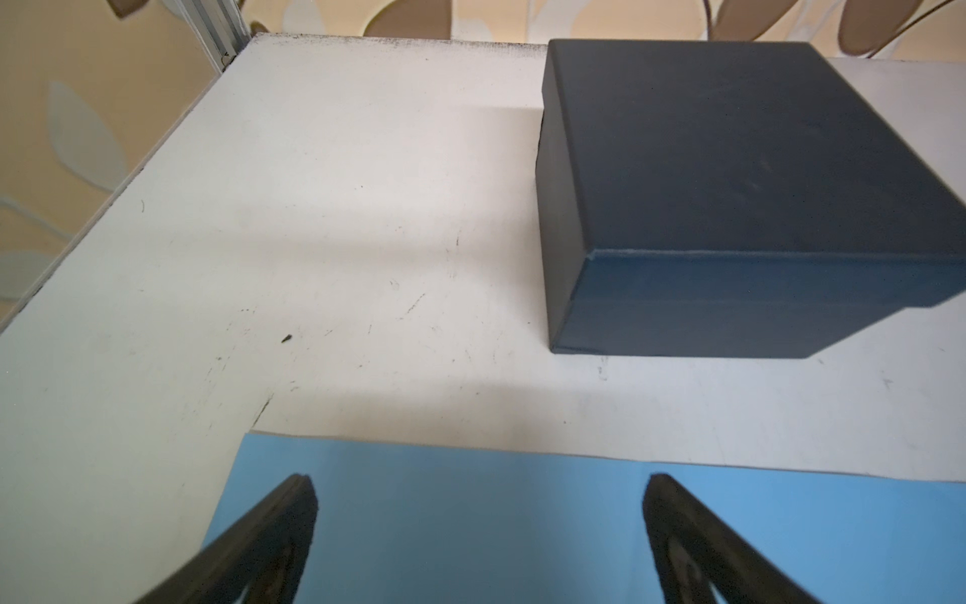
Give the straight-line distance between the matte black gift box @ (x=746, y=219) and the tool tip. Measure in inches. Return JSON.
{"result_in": 4.7}
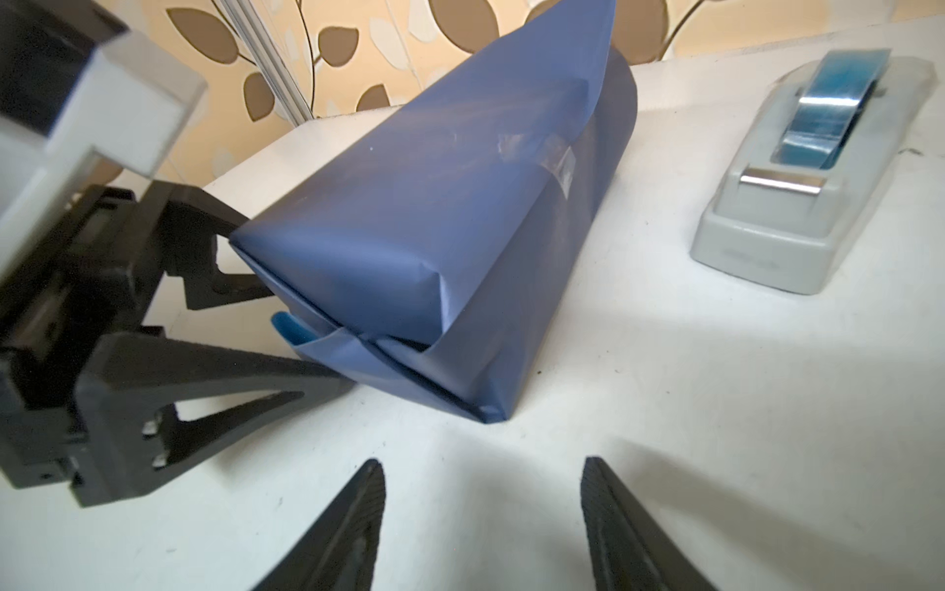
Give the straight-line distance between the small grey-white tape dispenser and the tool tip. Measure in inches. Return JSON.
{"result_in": 5.7}
